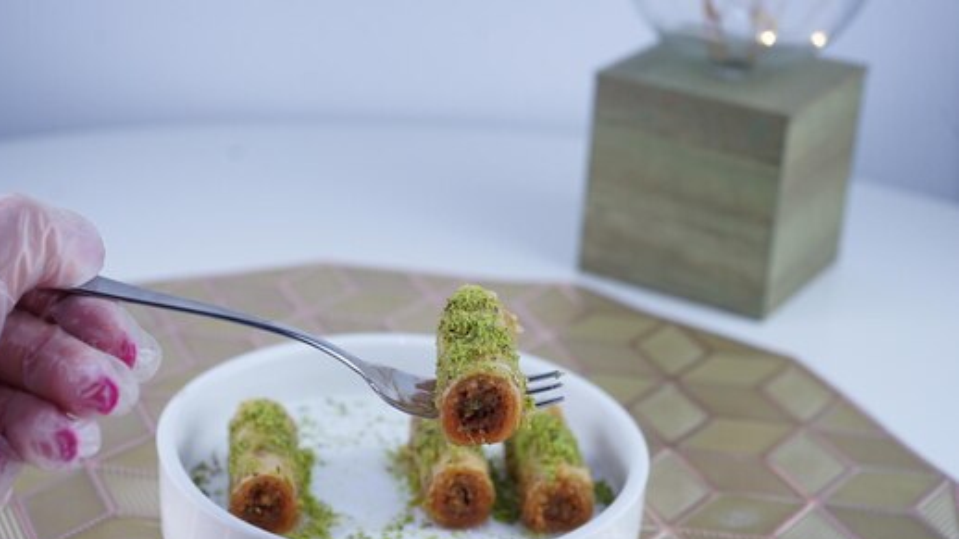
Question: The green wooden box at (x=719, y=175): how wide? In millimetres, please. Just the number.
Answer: 104

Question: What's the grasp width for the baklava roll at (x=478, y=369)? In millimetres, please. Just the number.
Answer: 23

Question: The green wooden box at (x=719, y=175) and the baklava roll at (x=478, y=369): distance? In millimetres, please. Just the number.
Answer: 264

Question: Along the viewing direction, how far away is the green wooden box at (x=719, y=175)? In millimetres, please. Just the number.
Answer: 877

